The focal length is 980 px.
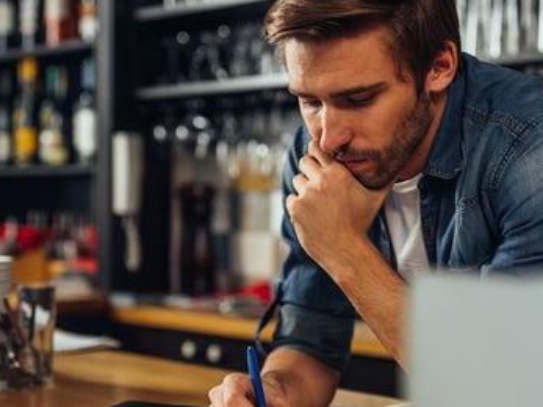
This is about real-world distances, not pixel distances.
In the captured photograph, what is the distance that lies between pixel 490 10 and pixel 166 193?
1568mm

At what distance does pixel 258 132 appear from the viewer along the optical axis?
354 centimetres

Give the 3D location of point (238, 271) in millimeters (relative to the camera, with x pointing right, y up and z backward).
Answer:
(-122, -254, -3638)

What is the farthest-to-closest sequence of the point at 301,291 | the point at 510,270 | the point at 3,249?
the point at 3,249 → the point at 301,291 → the point at 510,270

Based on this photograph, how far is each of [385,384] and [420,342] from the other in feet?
6.94

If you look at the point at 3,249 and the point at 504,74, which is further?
the point at 3,249

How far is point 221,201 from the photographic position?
3709mm

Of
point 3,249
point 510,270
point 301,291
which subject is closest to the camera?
point 510,270

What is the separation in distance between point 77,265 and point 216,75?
3.17ft

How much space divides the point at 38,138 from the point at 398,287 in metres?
3.10

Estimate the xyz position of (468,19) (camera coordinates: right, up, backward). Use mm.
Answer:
(555, 516, -2779)

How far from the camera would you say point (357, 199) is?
4.94 feet

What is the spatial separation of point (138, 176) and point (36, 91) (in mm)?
856

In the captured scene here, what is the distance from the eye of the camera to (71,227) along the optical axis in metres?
4.19

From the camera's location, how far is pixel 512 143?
1.44m

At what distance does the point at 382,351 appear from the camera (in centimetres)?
252

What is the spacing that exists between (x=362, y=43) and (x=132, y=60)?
95.8 inches

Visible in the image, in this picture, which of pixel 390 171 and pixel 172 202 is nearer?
pixel 390 171

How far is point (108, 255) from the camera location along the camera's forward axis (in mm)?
3668

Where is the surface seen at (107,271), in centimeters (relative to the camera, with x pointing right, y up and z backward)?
(-61, -26, -367)

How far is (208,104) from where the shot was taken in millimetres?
3623

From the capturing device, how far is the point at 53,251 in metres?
4.10

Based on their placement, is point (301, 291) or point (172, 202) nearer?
point (301, 291)
